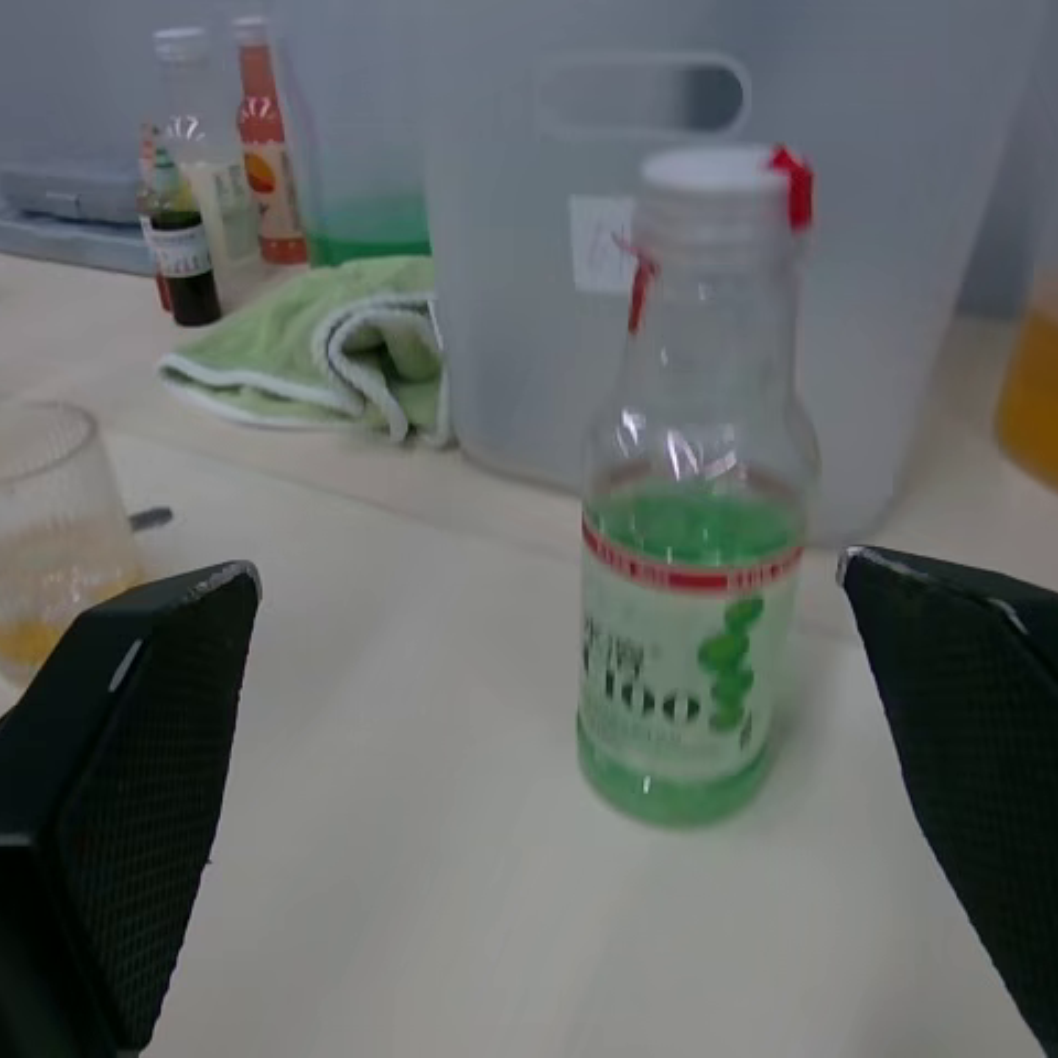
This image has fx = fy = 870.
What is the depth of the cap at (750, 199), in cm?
18.9
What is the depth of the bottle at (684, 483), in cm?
21.9
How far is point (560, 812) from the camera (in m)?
0.284
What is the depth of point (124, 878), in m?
0.065
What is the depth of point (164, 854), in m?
0.072
